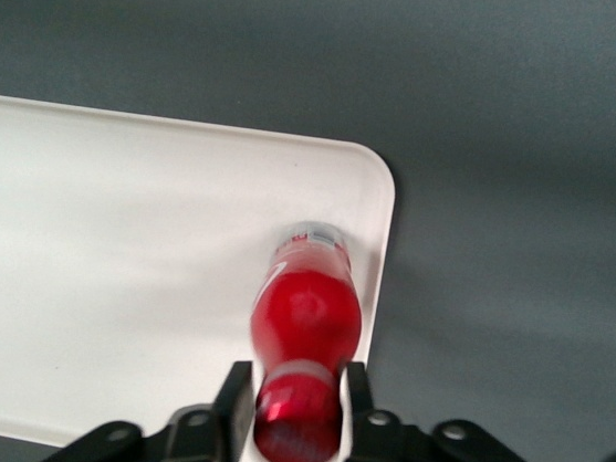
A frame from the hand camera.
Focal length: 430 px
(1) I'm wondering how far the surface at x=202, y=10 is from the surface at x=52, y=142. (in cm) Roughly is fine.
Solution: approx 15 cm
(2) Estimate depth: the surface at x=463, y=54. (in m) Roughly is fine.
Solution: 0.29 m.
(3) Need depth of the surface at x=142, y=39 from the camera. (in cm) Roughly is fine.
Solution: Looks like 31 cm.
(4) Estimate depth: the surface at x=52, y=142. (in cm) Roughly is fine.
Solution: 32 cm from the camera.
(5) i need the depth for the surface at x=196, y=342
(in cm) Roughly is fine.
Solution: That's 33 cm.
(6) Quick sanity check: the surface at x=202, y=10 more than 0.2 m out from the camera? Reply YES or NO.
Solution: YES.
